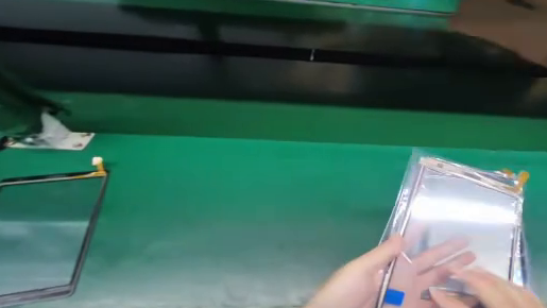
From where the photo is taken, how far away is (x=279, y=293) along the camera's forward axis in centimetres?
38.5

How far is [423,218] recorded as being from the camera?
0.926 feet

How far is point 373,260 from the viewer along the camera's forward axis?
0.25 metres

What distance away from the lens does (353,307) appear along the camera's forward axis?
9.63 inches

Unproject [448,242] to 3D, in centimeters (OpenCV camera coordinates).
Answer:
(15.6, 10.7, 27.5)

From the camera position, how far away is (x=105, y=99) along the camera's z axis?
0.74 meters

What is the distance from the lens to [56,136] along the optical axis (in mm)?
568

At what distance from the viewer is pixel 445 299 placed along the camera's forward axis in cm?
23.6

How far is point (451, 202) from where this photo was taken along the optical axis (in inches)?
11.45

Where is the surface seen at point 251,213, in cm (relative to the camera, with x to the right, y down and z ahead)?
(-2.2, 10.2, 46.0)

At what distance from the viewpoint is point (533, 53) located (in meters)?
0.68
